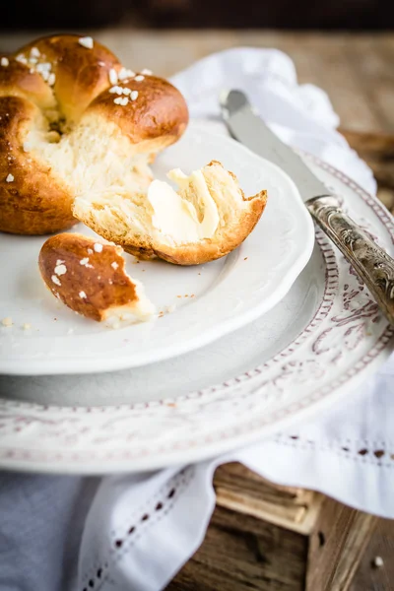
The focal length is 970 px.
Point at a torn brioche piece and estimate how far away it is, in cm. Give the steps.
Position in the image: (175, 216)
Edges: (77, 218), (262, 212)
Apparent size = sqrt((262 - 77)^2 + (218 - 212)^2) = 185 px
True size: about 7.1 cm
Distance = focal length * true size / apparent size = 970 * 7.1 / 185 = 37.2 cm
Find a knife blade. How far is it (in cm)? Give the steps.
Position in the image: (267, 143)
Edges: (221, 97), (326, 194)
Apparent size = sqrt((326 - 221)^2 + (194 - 97)^2) = 143 px
True size: about 7.0 cm
Distance = focal length * true size / apparent size = 970 * 7.0 / 143 = 47.5 cm
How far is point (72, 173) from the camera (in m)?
0.401
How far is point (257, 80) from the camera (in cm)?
55.0
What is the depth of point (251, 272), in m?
0.357
